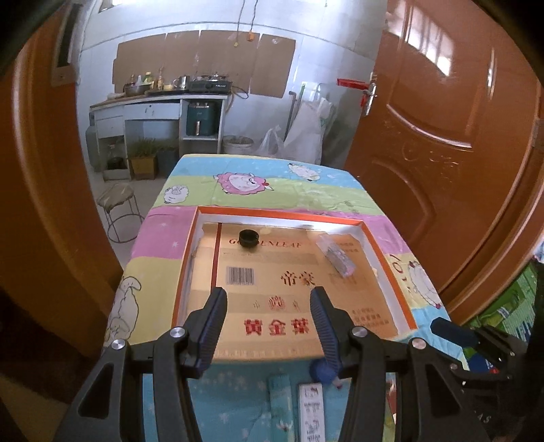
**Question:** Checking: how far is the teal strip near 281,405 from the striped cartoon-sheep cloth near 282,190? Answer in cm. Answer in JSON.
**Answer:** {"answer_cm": 40.7}

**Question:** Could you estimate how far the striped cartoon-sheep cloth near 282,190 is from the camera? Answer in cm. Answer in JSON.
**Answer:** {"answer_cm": 46.1}

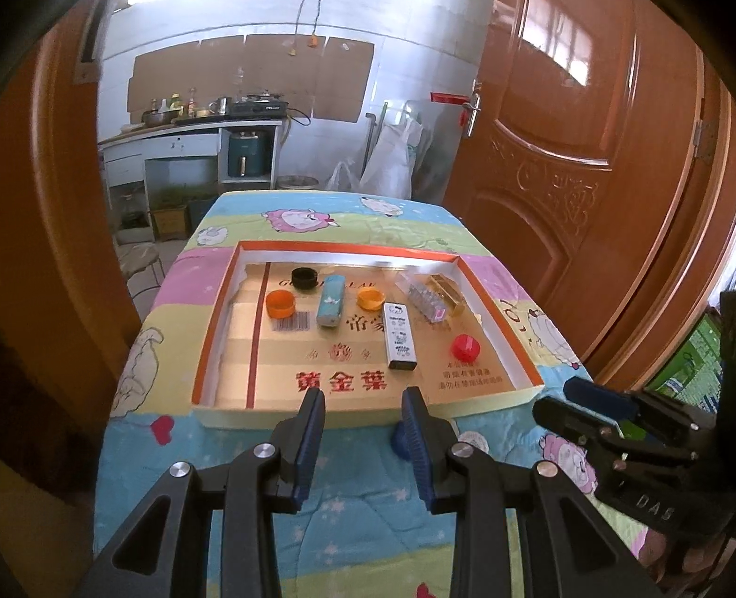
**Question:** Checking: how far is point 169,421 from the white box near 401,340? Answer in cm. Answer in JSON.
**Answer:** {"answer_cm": 21.4}

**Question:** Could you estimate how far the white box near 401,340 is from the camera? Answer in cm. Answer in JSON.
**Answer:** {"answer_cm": 26.5}

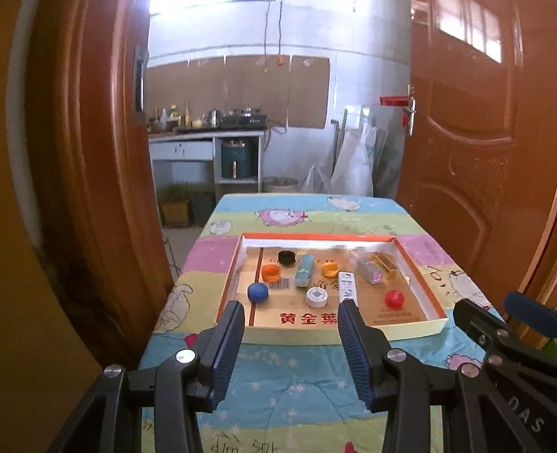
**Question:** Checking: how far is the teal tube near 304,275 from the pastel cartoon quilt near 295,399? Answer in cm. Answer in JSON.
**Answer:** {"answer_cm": 19.1}

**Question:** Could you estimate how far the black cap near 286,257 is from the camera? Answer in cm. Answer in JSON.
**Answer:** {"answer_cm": 43.0}

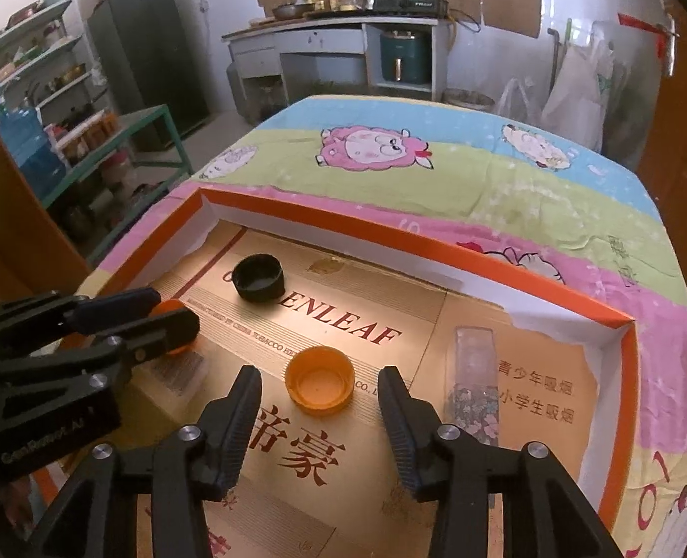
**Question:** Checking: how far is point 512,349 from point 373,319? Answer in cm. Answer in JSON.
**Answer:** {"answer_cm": 7.6}

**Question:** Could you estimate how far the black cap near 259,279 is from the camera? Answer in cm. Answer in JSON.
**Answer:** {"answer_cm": 17.8}

